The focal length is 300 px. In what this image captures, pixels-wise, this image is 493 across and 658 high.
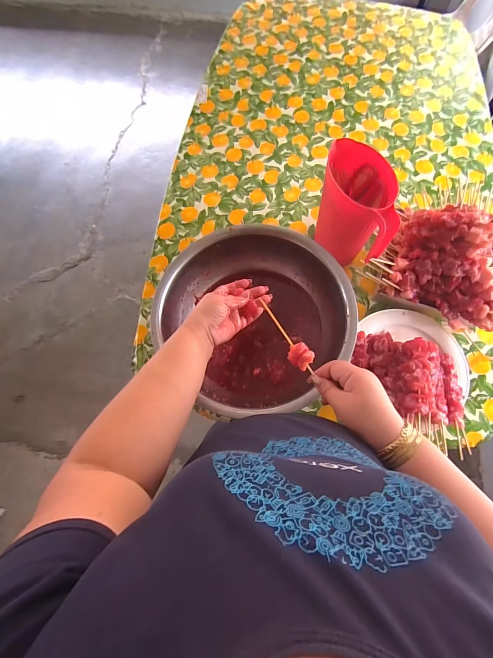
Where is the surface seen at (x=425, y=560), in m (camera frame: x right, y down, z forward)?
(0.108, 0.139, 0.183)

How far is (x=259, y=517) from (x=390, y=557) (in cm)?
8.0

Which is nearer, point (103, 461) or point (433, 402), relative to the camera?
point (103, 461)

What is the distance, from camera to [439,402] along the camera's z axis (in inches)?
21.62

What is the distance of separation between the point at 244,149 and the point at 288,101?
220 millimetres

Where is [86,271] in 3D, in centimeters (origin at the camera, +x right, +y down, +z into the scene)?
(-78.4, -28.3, 151.9)

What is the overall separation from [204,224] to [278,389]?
1.467ft

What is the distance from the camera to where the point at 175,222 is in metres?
0.77

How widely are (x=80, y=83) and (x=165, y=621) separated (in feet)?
8.26

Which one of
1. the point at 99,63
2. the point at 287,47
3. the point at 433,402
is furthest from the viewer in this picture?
the point at 99,63

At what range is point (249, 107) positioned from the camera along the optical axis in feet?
2.85

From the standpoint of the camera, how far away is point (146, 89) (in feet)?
5.97

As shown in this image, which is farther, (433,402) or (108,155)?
(108,155)

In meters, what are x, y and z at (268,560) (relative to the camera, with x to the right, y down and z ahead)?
(0.013, 0.128, 0.172)

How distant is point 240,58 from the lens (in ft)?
3.07

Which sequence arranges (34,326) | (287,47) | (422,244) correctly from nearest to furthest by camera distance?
(422,244) < (287,47) < (34,326)

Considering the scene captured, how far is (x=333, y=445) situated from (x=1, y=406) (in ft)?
5.13

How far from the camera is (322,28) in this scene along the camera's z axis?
0.96 metres

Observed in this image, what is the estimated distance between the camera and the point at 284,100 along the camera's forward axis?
2.872 feet

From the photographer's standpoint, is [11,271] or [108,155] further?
[108,155]

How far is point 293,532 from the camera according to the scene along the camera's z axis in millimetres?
189

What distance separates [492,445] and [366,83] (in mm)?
1339

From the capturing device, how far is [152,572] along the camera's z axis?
168 millimetres
